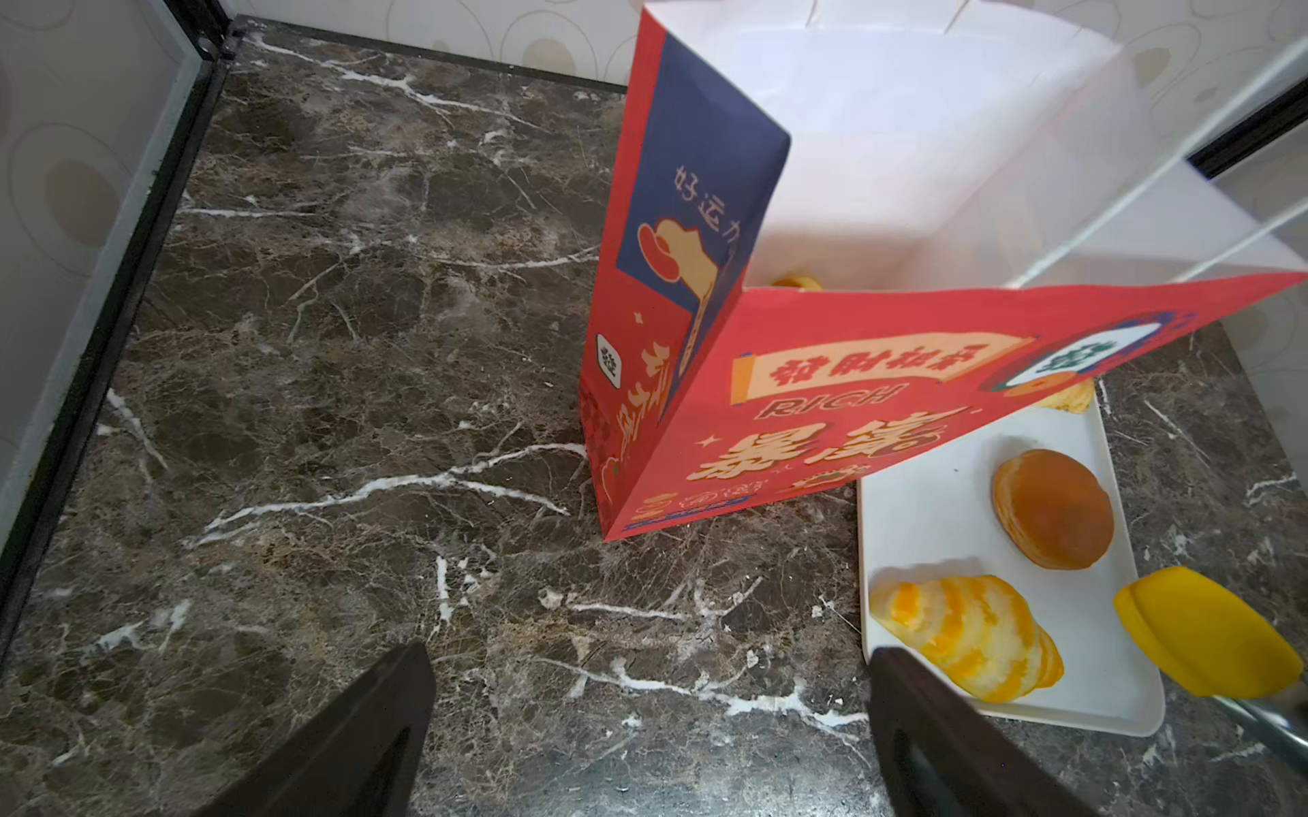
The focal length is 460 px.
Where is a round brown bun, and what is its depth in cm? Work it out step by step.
Pixel: (1051, 500)
Edges: (1012, 538), (1096, 480)
Apparent size = √((1096 − 1012)² + (538 − 480)²) = 102 px
True size ≈ 8.4 cm
Distance from the camera = focal length × true size / apparent size = 460 × 8.4 / 102 = 37.9 cm
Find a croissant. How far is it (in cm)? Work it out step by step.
Pixel: (964, 619)
Edges: (919, 584), (1048, 686)
Apparent size = √((1048 − 919)² + (686 − 584)²) = 164 px
True size ≈ 11.7 cm
Distance from the camera = focal length × true size / apparent size = 460 × 11.7 / 164 = 32.8 cm
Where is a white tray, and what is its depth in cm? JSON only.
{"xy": [942, 540], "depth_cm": 39.3}
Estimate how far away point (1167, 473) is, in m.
0.47
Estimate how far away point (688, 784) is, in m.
0.30
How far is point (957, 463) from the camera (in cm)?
42.1
